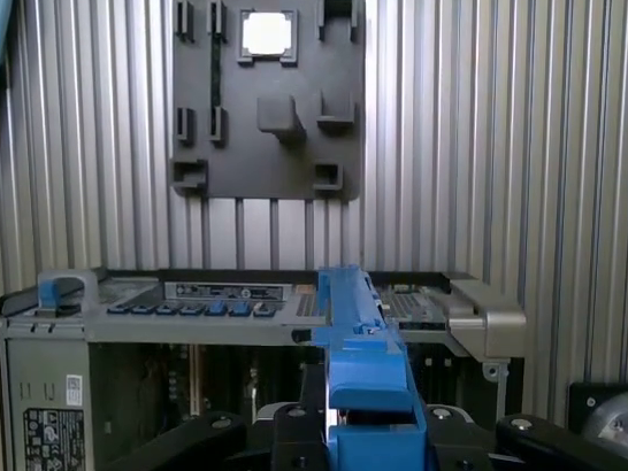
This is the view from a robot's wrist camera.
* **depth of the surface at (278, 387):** 505 millimetres.
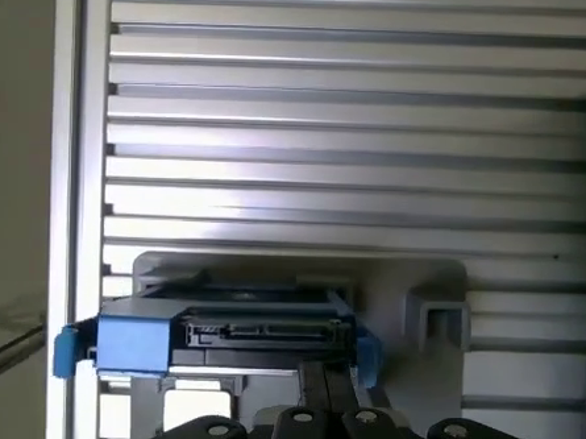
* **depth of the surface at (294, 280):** 339 millimetres.
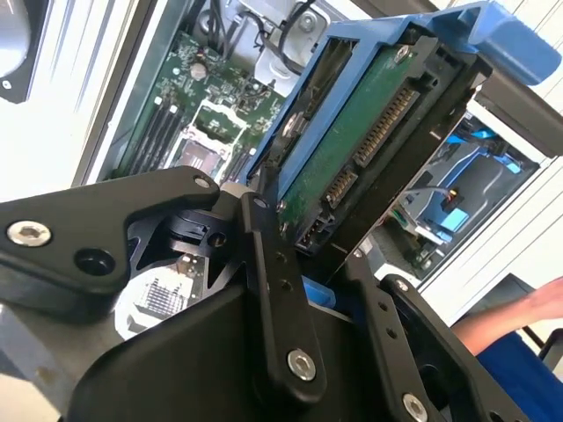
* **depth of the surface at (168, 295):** 633 millimetres.
